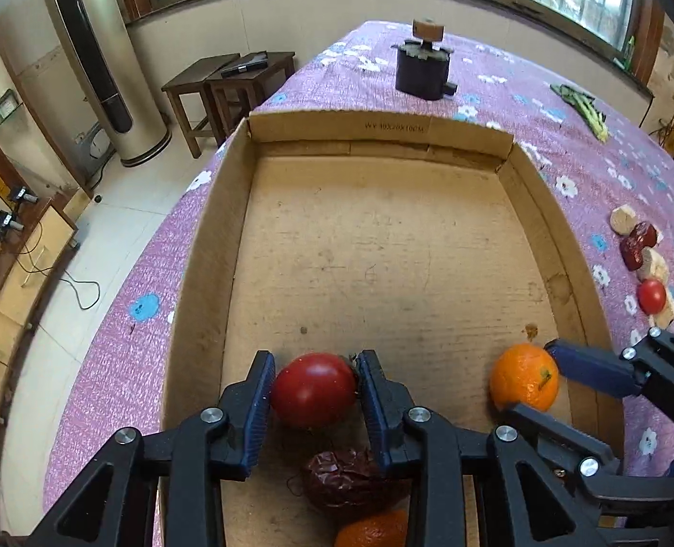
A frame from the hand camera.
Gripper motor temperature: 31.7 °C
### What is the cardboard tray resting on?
The cardboard tray is on a table covered with a flowered purple cloth.

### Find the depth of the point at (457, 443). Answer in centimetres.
6.5 cm.

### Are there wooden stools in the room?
Yes, near the wall.

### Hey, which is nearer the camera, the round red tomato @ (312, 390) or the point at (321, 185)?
The round red tomato @ (312, 390).

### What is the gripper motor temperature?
The gripper motor temperature is 31.7 °C.

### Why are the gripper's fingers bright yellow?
They aren't yellow; they're black and dark blue.

